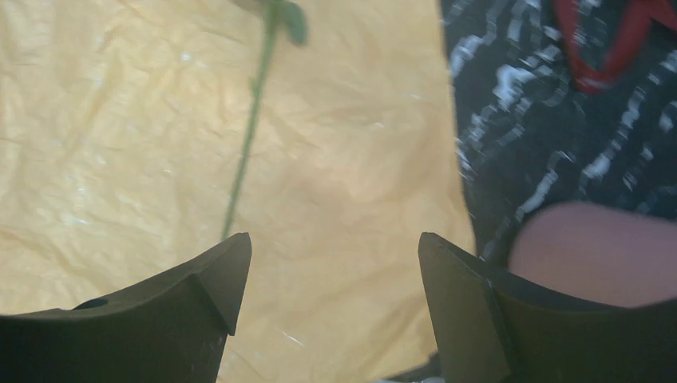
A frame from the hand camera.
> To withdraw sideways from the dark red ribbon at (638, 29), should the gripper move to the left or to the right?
left
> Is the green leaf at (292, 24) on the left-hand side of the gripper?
yes
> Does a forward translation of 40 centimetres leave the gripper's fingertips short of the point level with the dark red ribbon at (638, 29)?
no
